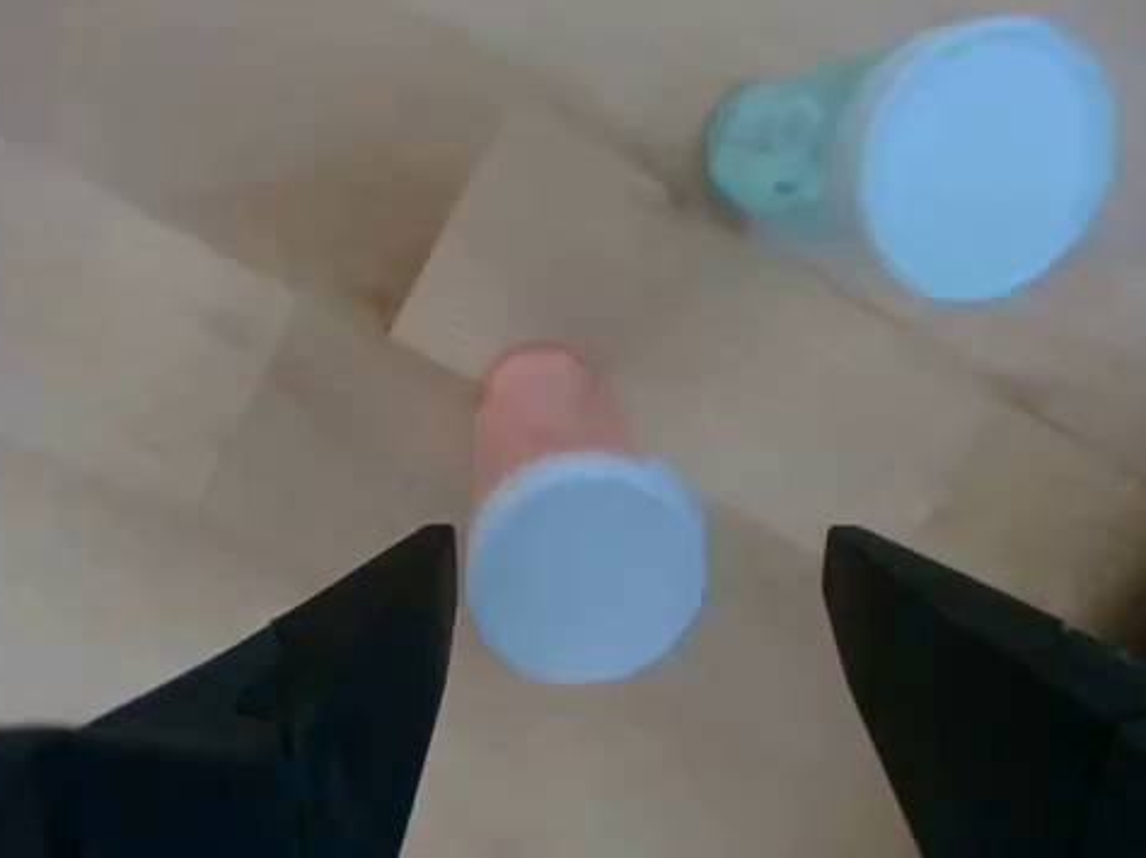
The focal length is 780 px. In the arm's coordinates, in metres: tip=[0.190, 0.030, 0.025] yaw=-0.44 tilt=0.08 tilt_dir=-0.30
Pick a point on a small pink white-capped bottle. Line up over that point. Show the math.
Small pink white-capped bottle: pixel (574, 532)
Where the gripper would land: (661, 543)
Error right in the picture ~ -0.014 m
Error up in the picture ~ 0.015 m
Picture right, in the arm's axes = (cos(yaw), sin(yaw)) = (cos(-0.44), sin(-0.44)) = (0.905, -0.426)
Picture up, in the arm's axes = (-sin(yaw), cos(yaw)) = (0.426, 0.905)
Move = error right * picture right + error up * picture up = -0.014 * (0.905, -0.426) + 0.015 * (0.426, 0.905) = (-0.006, 0.020) m
Goal = tip + move = (0.190, 0.030) + (-0.006, 0.020) = (0.184, 0.050) m
Length of the move = sqrt((-0.006)**2 + 0.020**2) = 0.021 m
Lined up already (within 0.02 m)? 0.021 >= 0.02, so no
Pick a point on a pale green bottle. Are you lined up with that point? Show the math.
Pale green bottle: pixel (912, 153)
Where the gripper would land: (661, 543)
Error right in the picture ~ 0.016 m
Error up in the picture ~ 0.053 m
Picture right, in the arm's axes = (cos(yaw), sin(yaw)) = (cos(-0.44), sin(-0.44)) = (0.905, -0.426)
Picture up, in the arm's axes = (-sin(yaw), cos(yaw)) = (0.426, 0.905)
Move = error right * picture right + error up * picture up = 0.016 * (0.905, -0.426) + 0.053 * (0.426, 0.905) = (0.037, 0.041) m
Goal = tip + move = (0.190, 0.030) + (0.037, 0.041) = (0.227, 0.071) m
Length of the move = sqrt(0.037**2 + 0.041**2) = 0.055 m
Lined up (within 0.02 m)? 0.055 >= 0.02, so no
